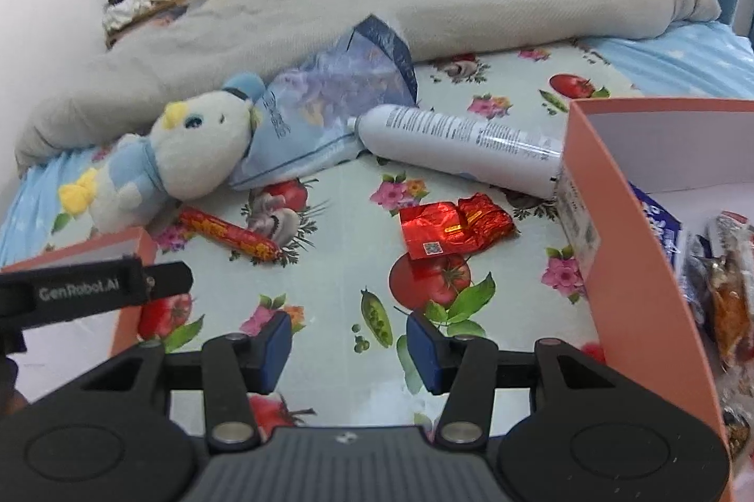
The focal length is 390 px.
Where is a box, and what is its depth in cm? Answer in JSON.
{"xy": [661, 138], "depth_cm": 26.4}
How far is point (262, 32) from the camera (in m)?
0.604
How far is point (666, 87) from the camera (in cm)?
40.8
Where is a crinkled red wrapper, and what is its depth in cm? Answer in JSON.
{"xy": [442, 228], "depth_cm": 34.0}
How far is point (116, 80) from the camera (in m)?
0.594
